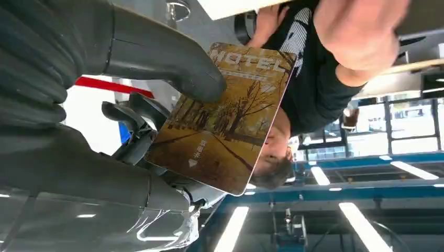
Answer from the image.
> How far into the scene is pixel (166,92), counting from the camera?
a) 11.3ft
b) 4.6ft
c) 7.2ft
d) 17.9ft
b) 4.6ft
